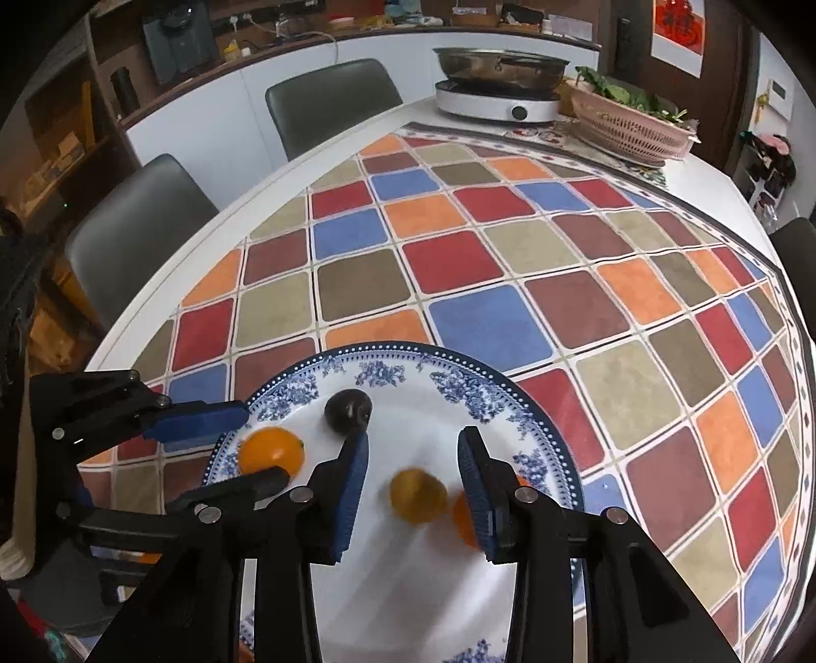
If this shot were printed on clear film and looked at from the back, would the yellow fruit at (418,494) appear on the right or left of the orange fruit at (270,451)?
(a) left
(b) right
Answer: (a)
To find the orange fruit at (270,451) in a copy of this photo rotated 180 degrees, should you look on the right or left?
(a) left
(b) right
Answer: (b)
